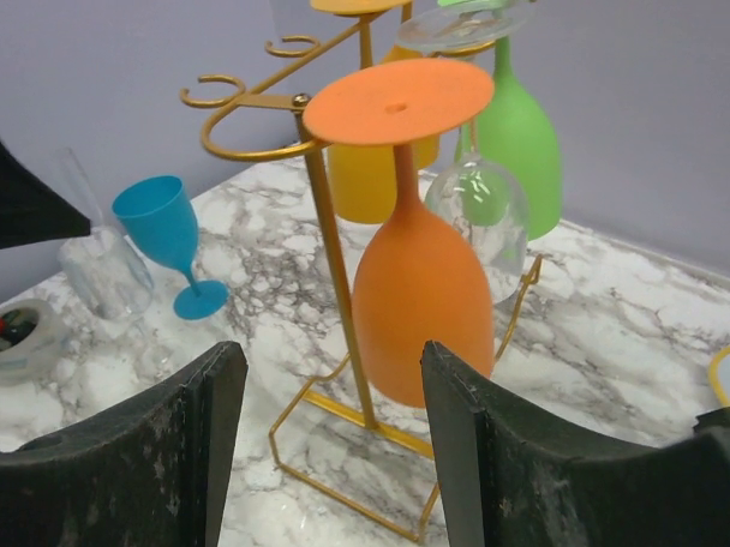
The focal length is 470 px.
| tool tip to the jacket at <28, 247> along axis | can't see any jacket |
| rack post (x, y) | <340, 264> |
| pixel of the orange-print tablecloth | not in the image |
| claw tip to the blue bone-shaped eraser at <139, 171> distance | no blue bone-shaped eraser in this image |
